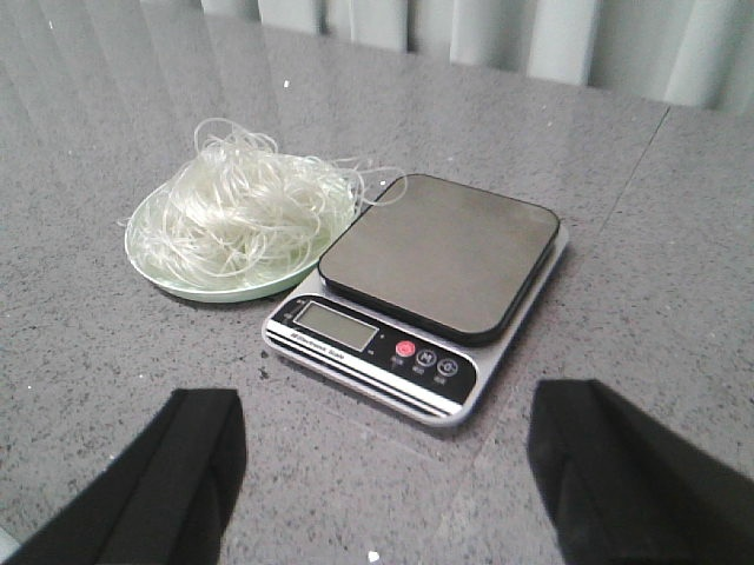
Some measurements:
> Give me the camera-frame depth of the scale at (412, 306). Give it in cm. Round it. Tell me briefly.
The scale at (412, 306) is at a depth of 37 cm.
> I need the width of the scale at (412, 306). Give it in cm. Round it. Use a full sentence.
The real-world width of the scale at (412, 306) is close to 14 cm.
